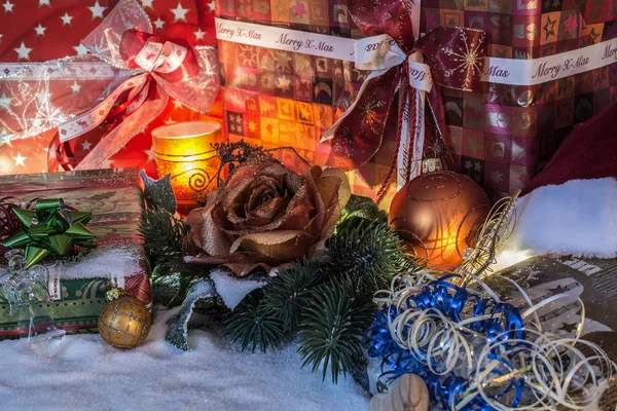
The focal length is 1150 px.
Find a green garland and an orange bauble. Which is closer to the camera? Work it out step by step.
Green garland: pixel (298, 288), depth: about 79.8 cm
Orange bauble: pixel (439, 216), depth: about 88.0 cm
Depths: 79.8 < 88.0
Closer to the camera: green garland
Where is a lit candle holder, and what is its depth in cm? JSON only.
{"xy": [188, 158], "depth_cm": 108.2}
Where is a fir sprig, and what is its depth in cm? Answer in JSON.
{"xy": [335, 327], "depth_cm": 75.9}
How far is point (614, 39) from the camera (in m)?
0.916
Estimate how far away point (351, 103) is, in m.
0.996
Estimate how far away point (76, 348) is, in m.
0.827
